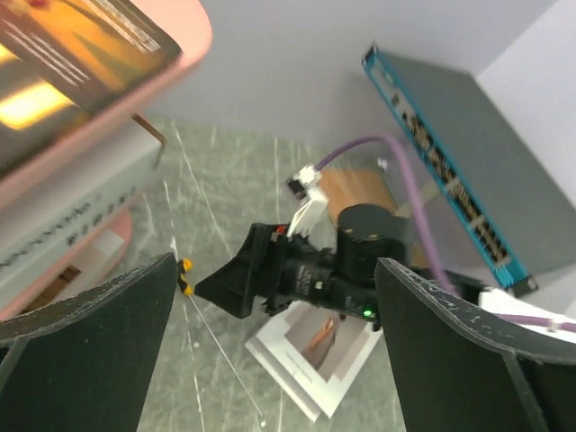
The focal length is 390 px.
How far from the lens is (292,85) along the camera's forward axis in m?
0.79

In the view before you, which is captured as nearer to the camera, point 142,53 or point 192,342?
point 142,53

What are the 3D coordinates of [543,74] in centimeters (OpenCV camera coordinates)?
(51.9, -28.8, 77.9)

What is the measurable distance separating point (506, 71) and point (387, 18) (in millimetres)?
331

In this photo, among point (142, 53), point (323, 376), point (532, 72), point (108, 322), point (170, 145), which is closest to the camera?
point (108, 322)

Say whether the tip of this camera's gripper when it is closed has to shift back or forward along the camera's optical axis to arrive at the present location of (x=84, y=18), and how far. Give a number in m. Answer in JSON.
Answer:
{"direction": "forward", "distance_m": 0.088}

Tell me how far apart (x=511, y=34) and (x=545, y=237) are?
490 millimetres

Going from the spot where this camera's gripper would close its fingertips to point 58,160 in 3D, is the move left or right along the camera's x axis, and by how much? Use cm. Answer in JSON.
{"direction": "left", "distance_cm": 11.7}

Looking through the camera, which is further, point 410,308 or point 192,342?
point 192,342

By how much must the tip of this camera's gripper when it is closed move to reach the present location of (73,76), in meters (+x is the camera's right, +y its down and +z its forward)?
(-0.113, -0.095, 0.064)

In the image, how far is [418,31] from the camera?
2.455 ft

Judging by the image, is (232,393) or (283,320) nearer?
(232,393)

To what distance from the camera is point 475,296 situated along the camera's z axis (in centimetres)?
35.9

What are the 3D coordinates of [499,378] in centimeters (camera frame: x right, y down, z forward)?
(3.4, 2.6, 6.2)

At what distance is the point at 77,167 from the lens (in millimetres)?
291

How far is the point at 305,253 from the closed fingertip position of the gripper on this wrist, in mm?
270

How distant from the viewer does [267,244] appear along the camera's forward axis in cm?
40.6

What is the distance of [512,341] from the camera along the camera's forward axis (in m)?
0.07

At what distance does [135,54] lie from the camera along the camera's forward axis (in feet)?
0.82

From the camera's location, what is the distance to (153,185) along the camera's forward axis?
663mm

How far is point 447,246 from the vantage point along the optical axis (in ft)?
3.04

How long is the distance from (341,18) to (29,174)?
2.076 feet

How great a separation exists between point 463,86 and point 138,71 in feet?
2.31

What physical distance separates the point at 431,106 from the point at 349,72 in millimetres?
220

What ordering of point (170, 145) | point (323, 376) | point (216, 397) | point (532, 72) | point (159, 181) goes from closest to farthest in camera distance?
point (216, 397), point (323, 376), point (159, 181), point (170, 145), point (532, 72)

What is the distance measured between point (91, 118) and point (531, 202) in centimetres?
64.1

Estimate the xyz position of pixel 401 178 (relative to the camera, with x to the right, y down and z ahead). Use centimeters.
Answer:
(31.6, -10.3, 107.4)
